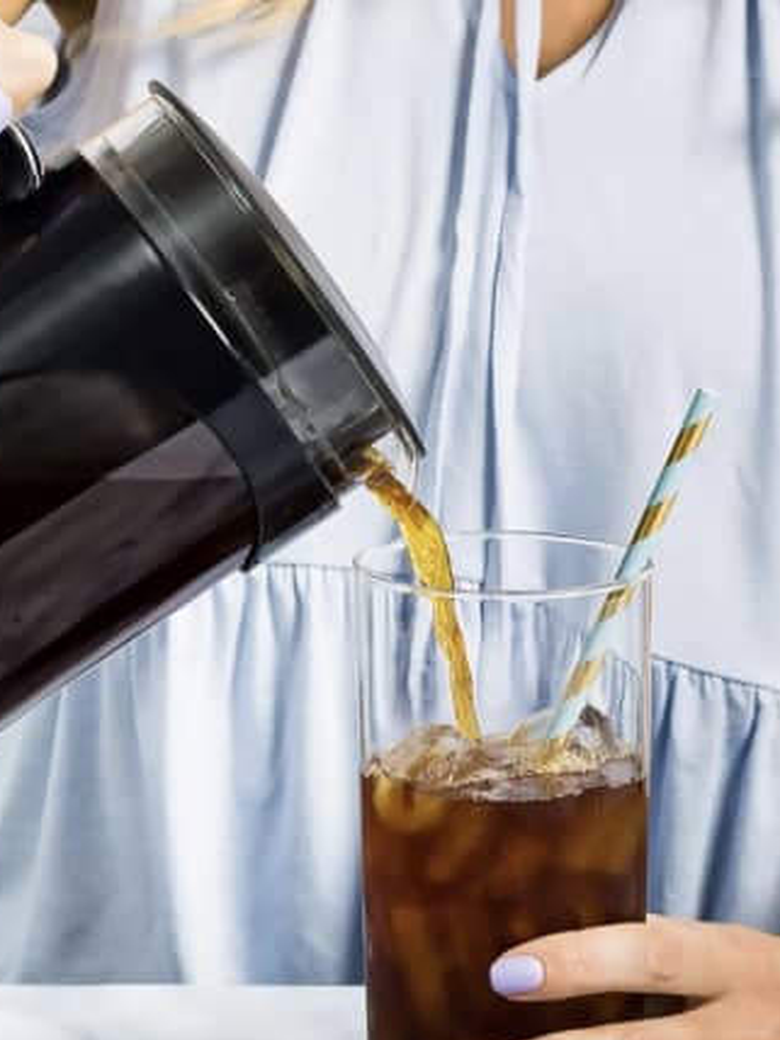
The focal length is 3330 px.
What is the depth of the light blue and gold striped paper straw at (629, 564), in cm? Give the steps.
Edge pixels: (709, 392), (555, 740)
Actual span ≈ 8.5 cm
Span in the image = √((709 − 555)² + (740 − 392)²) = 381 px
Depth = focal length × actual span / span in the image = 3330 × 8.5 / 381 = 74.3 cm
